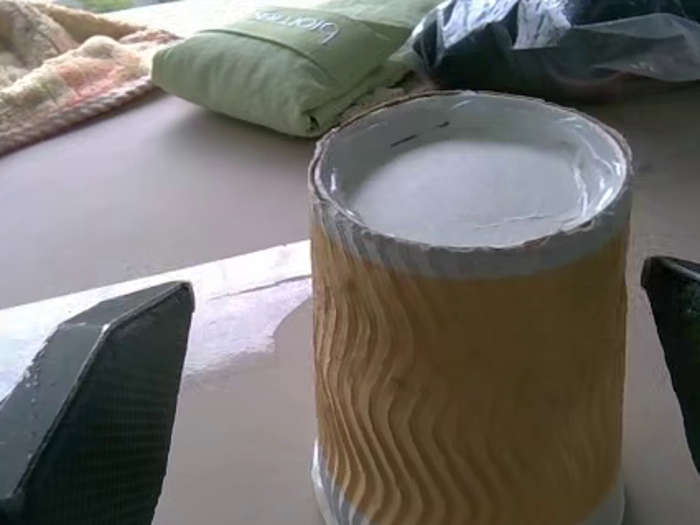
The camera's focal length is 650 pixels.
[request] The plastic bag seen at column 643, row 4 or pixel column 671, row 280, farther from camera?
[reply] The plastic bag seen at column 643, row 4, I'd say.
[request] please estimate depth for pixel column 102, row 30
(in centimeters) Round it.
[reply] Approximately 43 cm.
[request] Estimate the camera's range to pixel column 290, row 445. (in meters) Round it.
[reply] Depth: 0.15 m.
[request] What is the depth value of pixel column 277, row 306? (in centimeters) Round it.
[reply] Approximately 20 cm.
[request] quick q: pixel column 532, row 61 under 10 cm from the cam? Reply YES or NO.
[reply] NO.
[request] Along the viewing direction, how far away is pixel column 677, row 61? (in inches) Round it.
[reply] Close to 9 in.
